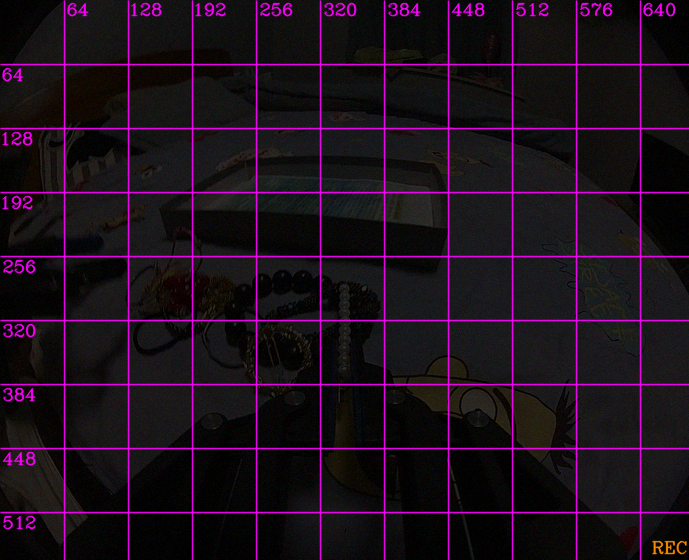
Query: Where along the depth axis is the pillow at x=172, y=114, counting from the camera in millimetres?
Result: From the viewpoint of this photo, the pillow at x=172, y=114 is 716 millimetres away.
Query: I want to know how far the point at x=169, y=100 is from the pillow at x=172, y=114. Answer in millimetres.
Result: The segment joining the point at x=169, y=100 and the pillow at x=172, y=114 has a length of 132 millimetres.
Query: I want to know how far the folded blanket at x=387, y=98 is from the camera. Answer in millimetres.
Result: The camera depth at the folded blanket at x=387, y=98 is 975 millimetres.
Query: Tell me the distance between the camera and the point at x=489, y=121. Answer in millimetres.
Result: Measured from the camera, the point at x=489, y=121 is 860 millimetres away.
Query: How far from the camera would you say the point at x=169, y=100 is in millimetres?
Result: Measured from the camera, the point at x=169, y=100 is 735 millimetres away.
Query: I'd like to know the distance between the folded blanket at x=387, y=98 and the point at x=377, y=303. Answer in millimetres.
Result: Measured in 3D, the distance from the folded blanket at x=387, y=98 to the point at x=377, y=303 is 1189 millimetres.
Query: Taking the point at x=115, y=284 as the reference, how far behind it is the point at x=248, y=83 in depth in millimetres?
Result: From the viewpoint, the point at x=248, y=83 is farther than the point at x=115, y=284 by approximately 882 millimetres.
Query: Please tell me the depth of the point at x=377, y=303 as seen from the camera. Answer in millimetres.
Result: Measured from the camera, the point at x=377, y=303 is 158 millimetres away.
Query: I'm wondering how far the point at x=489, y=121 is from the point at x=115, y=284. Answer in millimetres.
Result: A string stretched from the point at x=115, y=284 to the point at x=489, y=121 would measure 1302 millimetres.
